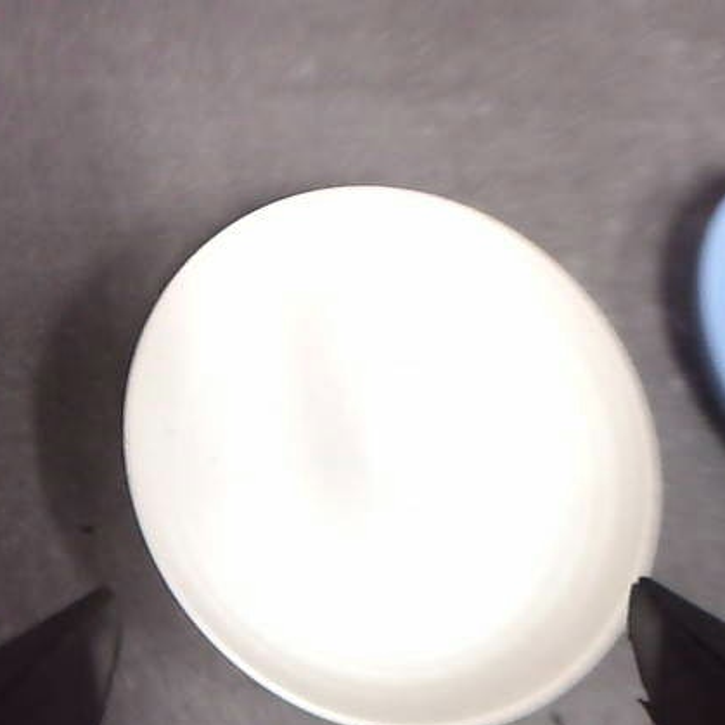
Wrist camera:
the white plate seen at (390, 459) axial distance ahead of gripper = 17.7 centimeters
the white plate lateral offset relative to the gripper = Right by 0.4 centimeters
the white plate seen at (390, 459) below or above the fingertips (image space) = Above
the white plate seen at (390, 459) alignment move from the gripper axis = Right by 0.4 centimeters, down by 5.2 centimeters
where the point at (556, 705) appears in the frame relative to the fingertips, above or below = Below
